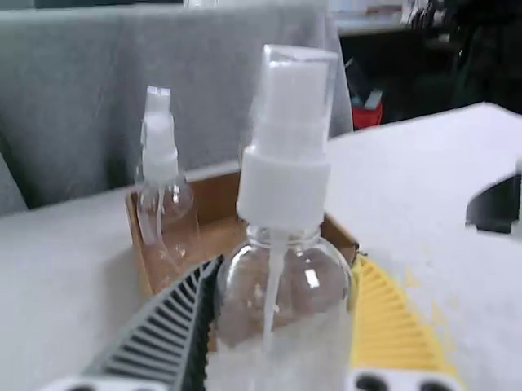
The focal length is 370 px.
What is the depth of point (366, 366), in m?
0.078
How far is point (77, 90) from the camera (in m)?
0.408
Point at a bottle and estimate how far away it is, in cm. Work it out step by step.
Position in the image: (167, 215)
Edge pixels: (139, 190), (186, 182)
Apparent size = √((186 − 139)² + (190 − 182)²) = 48 px
Actual size ≈ 3.6 cm
Distance from the camera = focal length × actual size ÷ apparent size = 370 × 3.6 ÷ 48 = 27.8 cm
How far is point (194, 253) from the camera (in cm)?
34.7
